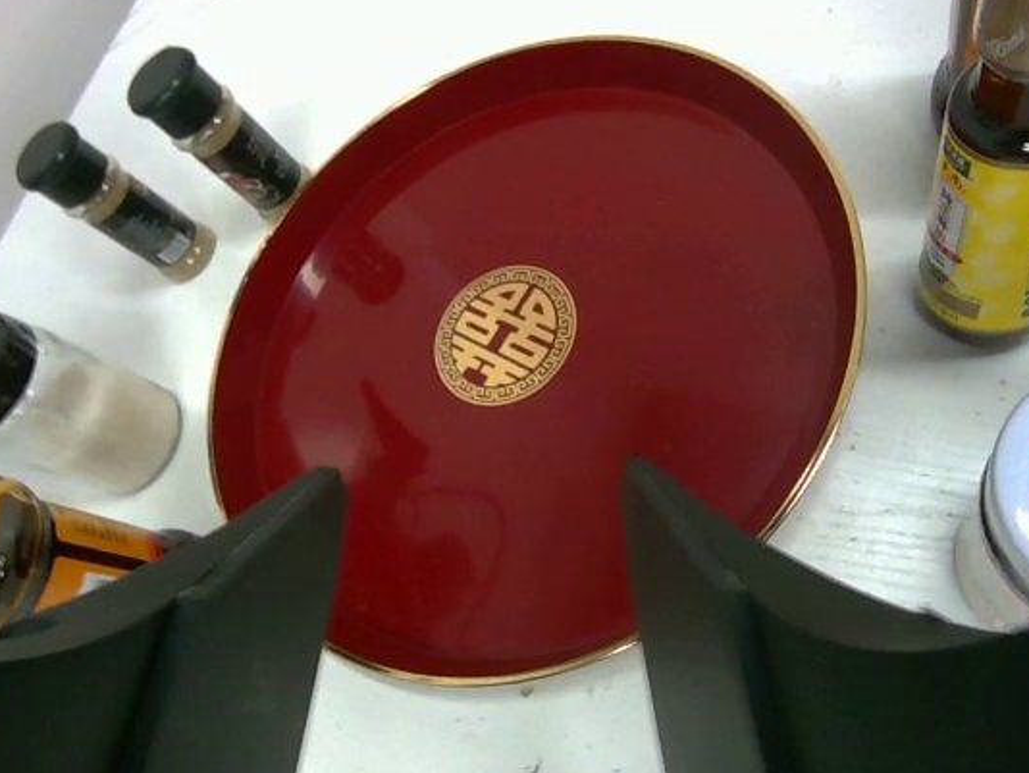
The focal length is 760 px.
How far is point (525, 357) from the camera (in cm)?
33.5
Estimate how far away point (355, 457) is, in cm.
35.2
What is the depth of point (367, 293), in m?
0.392
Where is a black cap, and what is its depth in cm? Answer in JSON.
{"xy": [60, 164], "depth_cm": 37.9}
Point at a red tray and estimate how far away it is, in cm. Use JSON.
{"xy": [582, 261], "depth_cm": 34.3}
